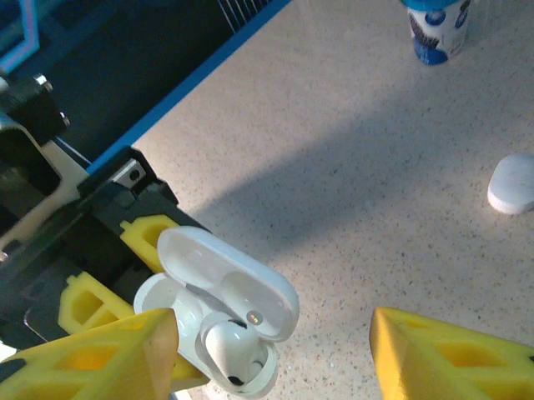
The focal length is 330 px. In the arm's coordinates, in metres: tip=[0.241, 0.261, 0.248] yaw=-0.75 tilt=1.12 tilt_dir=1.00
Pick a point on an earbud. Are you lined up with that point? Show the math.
Earbud: at (236, 349)
Going straight down, the gripper lands at: (285, 333)
Error right in the picture: about -0.015 m
Error up in the picture: about -0.004 m
Picture right, in the arm's axes = (cos(yaw), sin(yaw)) = (cos(-0.75), sin(-0.75)) = (0.732, -0.682)
Picture up, in the arm's axes = (-sin(yaw), cos(yaw)) = (0.682, 0.732)
Move = error right * picture right + error up * picture up = -0.015 * (0.732, -0.682) + (-0.004) * (0.682, 0.732) = (-0.014, 0.007) m
Target = tip + move = (0.241, 0.261) + (-0.014, 0.007) = (0.227, 0.268) m
Length of the move = sqrt((-0.014)^2 + 0.007^2) = 0.016 m
Lined up (within 0.02 m)? 0.016 < 0.02, so yes
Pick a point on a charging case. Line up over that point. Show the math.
Charging case: at (209, 278)
Going straight down, the gripper lands at: (285, 333)
Error right in the picture: about -0.025 m
Error up in the picture: about 0.020 m
Picture right, in the arm's axes = (cos(yaw), sin(yaw)) = (cos(-0.75), sin(-0.75)) = (0.732, -0.682)
Picture up, in the arm's axes = (-sin(yaw), cos(yaw)) = (0.682, 0.732)
Move = error right * picture right + error up * picture up = -0.025 * (0.732, -0.682) + 0.020 * (0.682, 0.732) = (-0.005, 0.032) m
Target = tip + move = (0.241, 0.261) + (-0.005, 0.032) = (0.236, 0.293) m
Length of the move = sqrt((-0.005)^2 + 0.032^2) = 0.032 m
Lined up before moving (within 0.02 m)? 0.032 >= 0.02, so no
